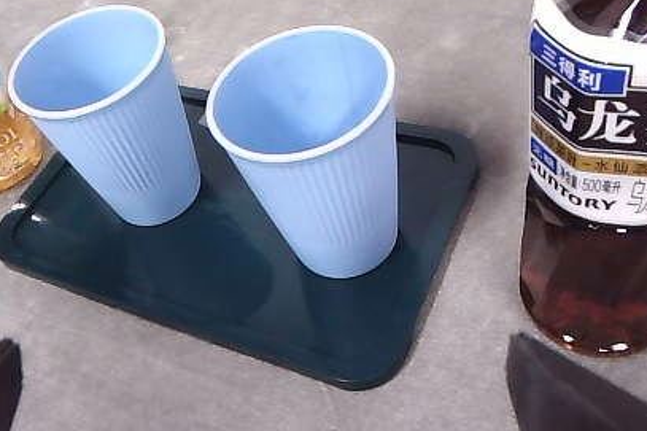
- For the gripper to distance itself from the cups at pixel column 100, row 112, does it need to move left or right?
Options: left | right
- right
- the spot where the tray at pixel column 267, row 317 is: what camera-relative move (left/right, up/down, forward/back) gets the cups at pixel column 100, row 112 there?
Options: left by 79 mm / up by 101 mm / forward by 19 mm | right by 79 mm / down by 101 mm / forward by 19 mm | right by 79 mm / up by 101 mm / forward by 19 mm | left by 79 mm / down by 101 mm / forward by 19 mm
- right by 79 mm / down by 101 mm / forward by 19 mm
